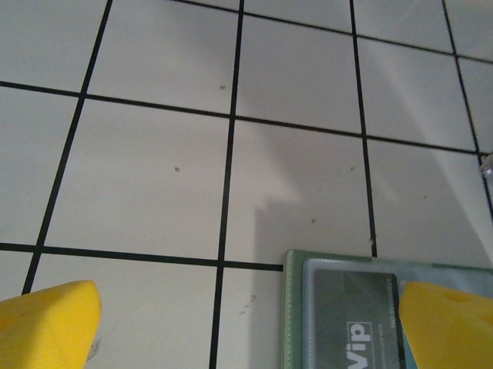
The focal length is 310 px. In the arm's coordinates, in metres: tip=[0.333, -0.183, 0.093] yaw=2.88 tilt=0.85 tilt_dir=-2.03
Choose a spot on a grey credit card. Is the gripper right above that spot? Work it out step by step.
Grey credit card: at (350, 324)
Where the gripper would land: (216, 299)
Offset right in the picture ≈ 0.075 m
Offset up in the picture ≈ -0.013 m
Picture right, in the arm's axes = (cos(yaw), sin(yaw)) = (cos(2.88), sin(2.88)) = (-0.966, 0.259)
Picture up, in the arm's axes = (-sin(yaw), cos(yaw)) = (-0.259, -0.966)
Move = offset right × picture right + offset up × picture up = 0.075 × (-0.966, 0.259) + (-0.013) × (-0.259, -0.966) = (-0.069, 0.032) m
Goal = tip + move = (0.333, -0.183) + (-0.069, 0.032) = (0.264, -0.151) m
Length of the move = √((-0.069)² + 0.032²) = 0.076 m
Lined up (within 0.02 m)? 0.076 ≥ 0.02, so no
